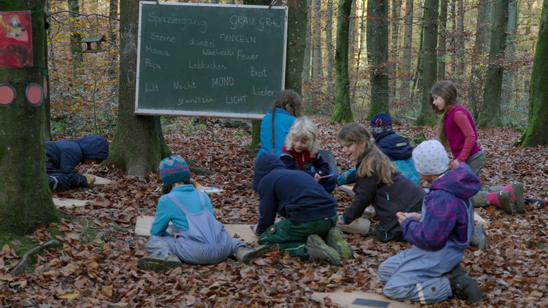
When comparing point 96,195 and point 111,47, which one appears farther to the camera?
point 111,47

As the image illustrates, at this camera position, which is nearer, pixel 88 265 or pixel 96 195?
pixel 88 265

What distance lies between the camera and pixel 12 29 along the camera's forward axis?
4704 millimetres

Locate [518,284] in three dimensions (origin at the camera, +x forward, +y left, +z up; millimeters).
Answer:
(4696, -1947, -1041)

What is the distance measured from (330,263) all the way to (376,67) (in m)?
13.2

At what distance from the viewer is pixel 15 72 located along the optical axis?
4.73 metres

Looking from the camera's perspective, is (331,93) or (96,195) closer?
(96,195)

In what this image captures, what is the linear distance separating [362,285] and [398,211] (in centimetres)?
118

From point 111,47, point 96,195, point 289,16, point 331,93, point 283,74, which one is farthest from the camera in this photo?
point 331,93

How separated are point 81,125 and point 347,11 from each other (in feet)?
28.7

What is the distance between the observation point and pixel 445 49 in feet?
66.7

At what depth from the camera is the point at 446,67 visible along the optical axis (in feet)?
111

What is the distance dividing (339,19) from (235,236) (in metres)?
14.4

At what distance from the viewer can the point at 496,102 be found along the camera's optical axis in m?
18.5

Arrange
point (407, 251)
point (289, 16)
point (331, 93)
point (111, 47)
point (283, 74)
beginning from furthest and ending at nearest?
point (331, 93) → point (111, 47) → point (289, 16) → point (283, 74) → point (407, 251)

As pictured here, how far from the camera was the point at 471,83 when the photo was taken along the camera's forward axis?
19.3m

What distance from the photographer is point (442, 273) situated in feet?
14.2

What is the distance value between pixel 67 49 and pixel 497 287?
622 inches

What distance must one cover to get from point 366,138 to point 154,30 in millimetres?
3974

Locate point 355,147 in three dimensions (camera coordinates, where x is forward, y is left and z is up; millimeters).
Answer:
(5536, -789, 62)

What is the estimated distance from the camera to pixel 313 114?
78.4 ft

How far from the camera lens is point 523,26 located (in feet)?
88.5

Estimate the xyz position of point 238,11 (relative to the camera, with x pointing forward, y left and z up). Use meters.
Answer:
(8.35, 0.54, 2.14)
